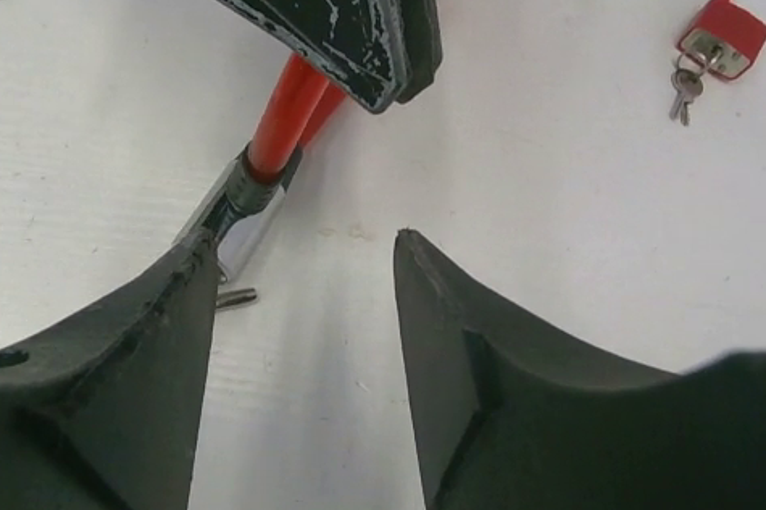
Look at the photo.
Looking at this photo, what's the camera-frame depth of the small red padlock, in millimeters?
The depth is 305 mm.
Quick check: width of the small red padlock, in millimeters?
33 mm or so.
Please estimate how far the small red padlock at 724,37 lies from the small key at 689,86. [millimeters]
Straight line: 28 mm.
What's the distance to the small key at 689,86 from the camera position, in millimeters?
The camera is 312 mm from the small key at 689,86.
